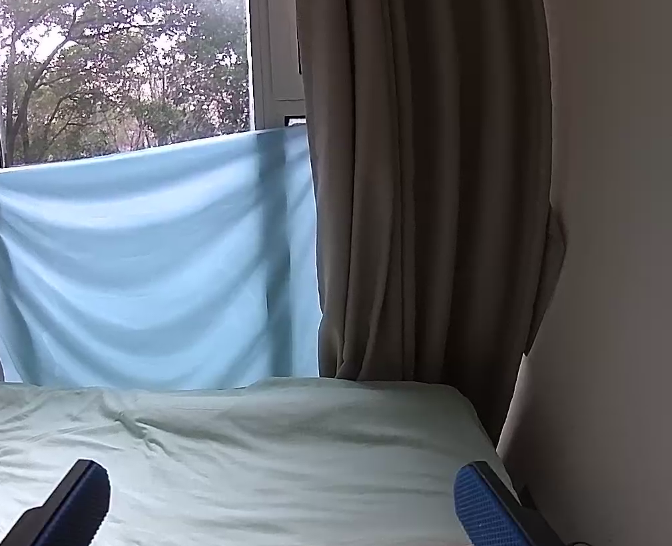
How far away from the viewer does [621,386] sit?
1.951ft

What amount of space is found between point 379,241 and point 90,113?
0.863 m

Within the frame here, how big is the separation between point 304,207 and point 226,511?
2.440 ft

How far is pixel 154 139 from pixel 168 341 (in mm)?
592

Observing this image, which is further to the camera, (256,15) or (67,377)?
(67,377)

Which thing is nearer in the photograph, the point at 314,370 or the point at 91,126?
the point at 91,126

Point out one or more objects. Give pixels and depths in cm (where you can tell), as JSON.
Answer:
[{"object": "light blue sheet", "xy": [139, 273], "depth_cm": 105.9}, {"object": "bed", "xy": [211, 493], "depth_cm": 65.0}, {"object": "window", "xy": [119, 47]}]

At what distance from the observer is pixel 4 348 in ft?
3.542

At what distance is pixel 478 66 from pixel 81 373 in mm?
1437

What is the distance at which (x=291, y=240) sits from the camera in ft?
3.541

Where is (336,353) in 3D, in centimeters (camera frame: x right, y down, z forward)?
(0.3, 19.0, 97.0)

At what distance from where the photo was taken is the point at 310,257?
1.100 m

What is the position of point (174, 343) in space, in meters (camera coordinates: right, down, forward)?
(-0.479, 0.201, 1.136)

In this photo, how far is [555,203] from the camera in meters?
0.832

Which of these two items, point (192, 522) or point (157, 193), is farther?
point (157, 193)

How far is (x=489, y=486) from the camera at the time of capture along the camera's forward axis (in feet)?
0.320

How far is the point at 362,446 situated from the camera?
772mm

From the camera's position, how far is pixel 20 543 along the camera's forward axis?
54 millimetres
